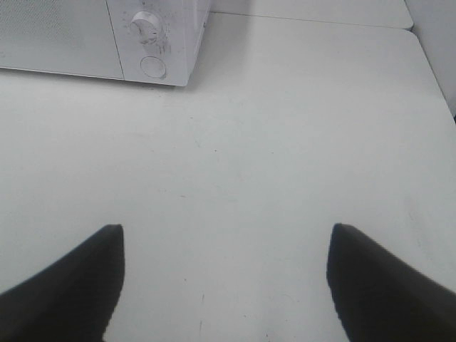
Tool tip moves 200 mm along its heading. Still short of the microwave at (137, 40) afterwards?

Yep.

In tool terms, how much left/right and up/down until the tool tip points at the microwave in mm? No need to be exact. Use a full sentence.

The in-plane displacement between the gripper axis and the microwave amounts to 110 mm to the left and 48 mm up.

